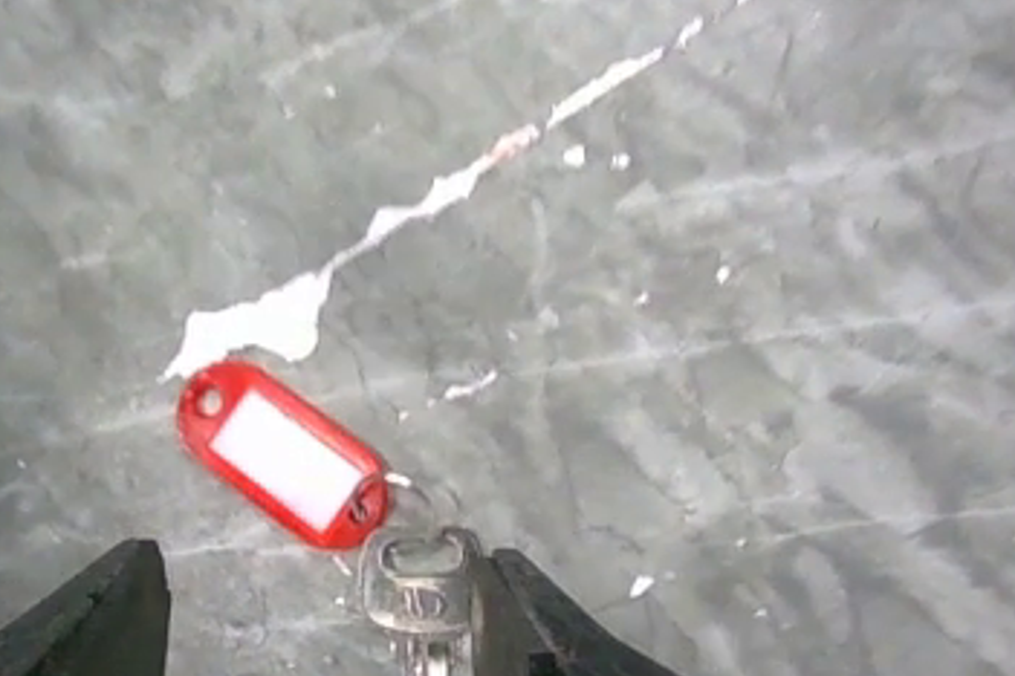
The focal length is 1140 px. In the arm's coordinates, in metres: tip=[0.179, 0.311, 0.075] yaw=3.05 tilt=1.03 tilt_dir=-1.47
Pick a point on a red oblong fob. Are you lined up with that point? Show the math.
Red oblong fob: at (255, 434)
Spot straight below the gripper: (452, 558)
Offset right in the image ≈ -0.038 m
Offset up in the image ≈ 0.025 m
Image right, in the arm's axes = (cos(yaw), sin(yaw)) = (cos(3.05), sin(3.05)) = (-0.996, 0.091)
Image up, in the arm's axes = (-sin(yaw), cos(yaw)) = (-0.091, -0.996)
Move = offset right × image right + offset up × image up = -0.038 × (-0.996, 0.091) + 0.025 × (-0.091, -0.996) = (0.036, -0.028) m
Goal = tip + move = (0.179, 0.311) + (0.036, -0.028) = (0.215, 0.283) m
Length of the move = √(0.036² + (-0.028)²) = 0.046 m
Lined up (within 0.02 m)? 0.046 ≥ 0.02, so no
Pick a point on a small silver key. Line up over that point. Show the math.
Small silver key: at (414, 573)
Spot straight below the gripper: (452, 558)
Offset right in the image ≈ -0.007 m
Offset up in the image ≈ -0.003 m
Image right, in the arm's axes = (cos(yaw), sin(yaw)) = (cos(3.05), sin(3.05)) = (-0.996, 0.091)
Image up, in the arm's axes = (-sin(yaw), cos(yaw)) = (-0.091, -0.996)
Move = offset right × image right + offset up × image up = -0.007 × (-0.996, 0.091) + (-0.003) × (-0.091, -0.996) = (0.007, 0.002) m
Goal = tip + move = (0.179, 0.311) + (0.007, 0.002) = (0.186, 0.313) m
Length of the move = √(0.007² + 0.002²) = 0.007 m
Lined up already (within 0.02 m)? 0.007 < 0.02, so yes
